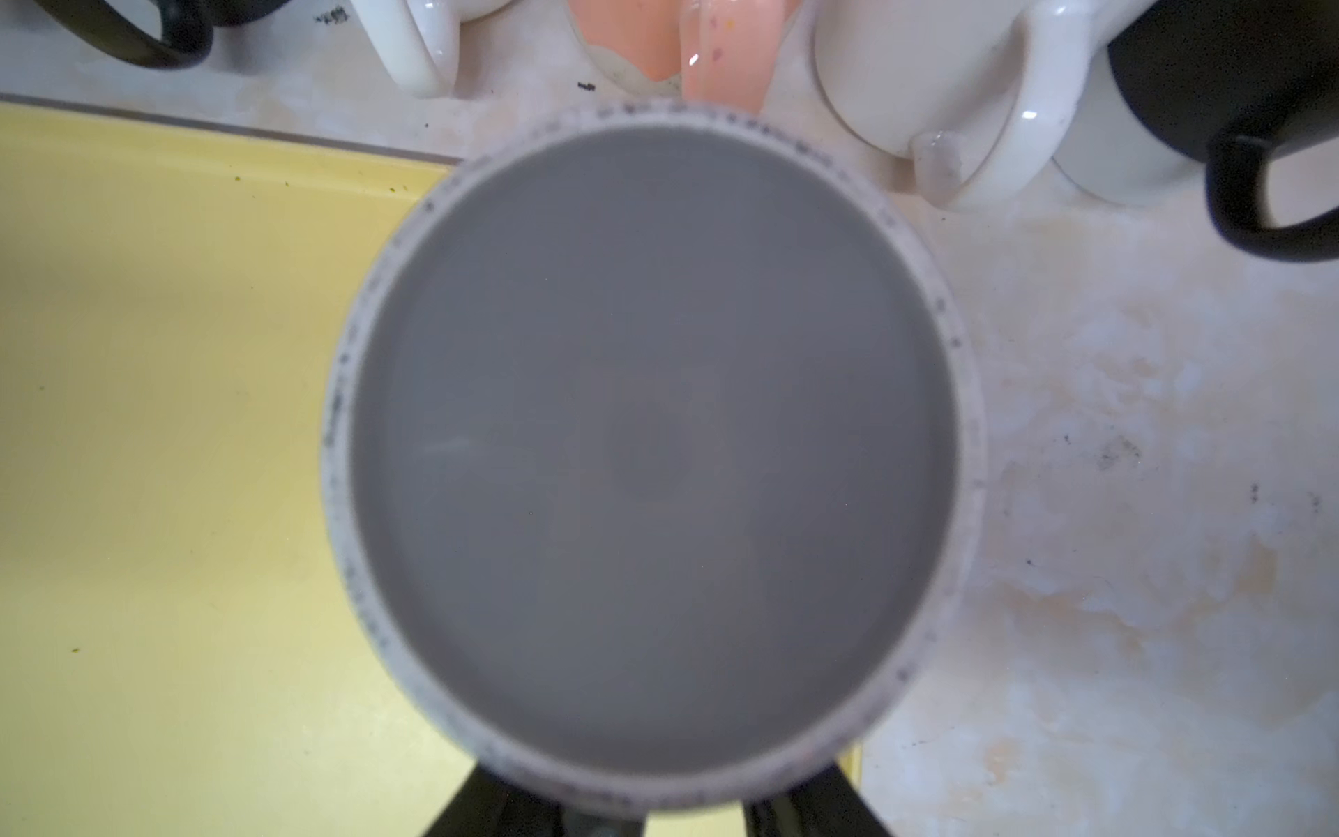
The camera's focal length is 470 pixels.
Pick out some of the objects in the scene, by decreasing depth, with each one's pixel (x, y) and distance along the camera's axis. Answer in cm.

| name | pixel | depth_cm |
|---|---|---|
| white mug | [1107, 151] | 16.2 |
| yellow tray | [183, 651] | 15.7 |
| white mug | [416, 41] | 14.0 |
| white mug | [980, 95] | 13.4 |
| orange mug | [721, 51] | 10.1 |

